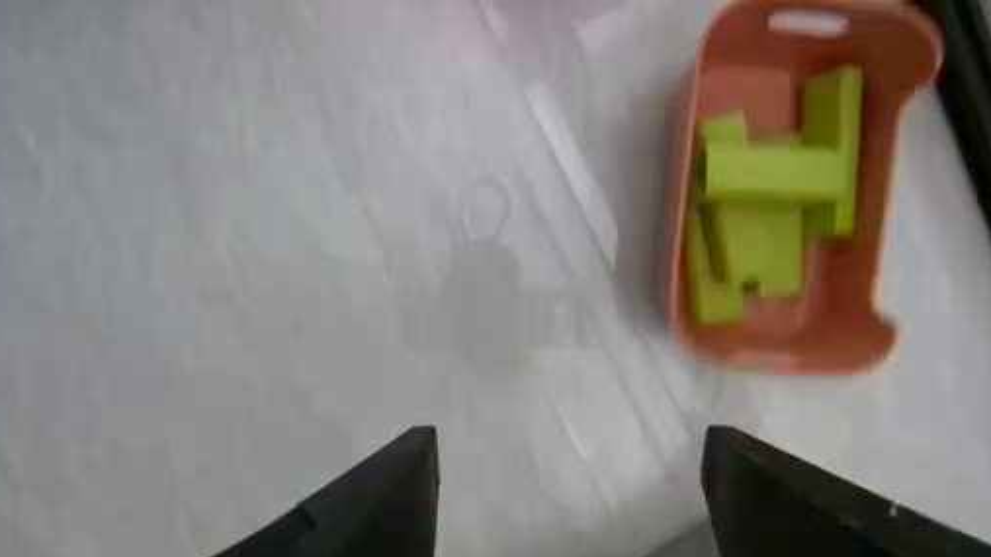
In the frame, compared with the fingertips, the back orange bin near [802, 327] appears higher.
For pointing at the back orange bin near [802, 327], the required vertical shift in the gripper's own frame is down.
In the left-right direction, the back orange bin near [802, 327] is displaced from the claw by 0.142 m right.
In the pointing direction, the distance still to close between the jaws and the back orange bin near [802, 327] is 0.217 m.
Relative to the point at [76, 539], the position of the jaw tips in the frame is higher.
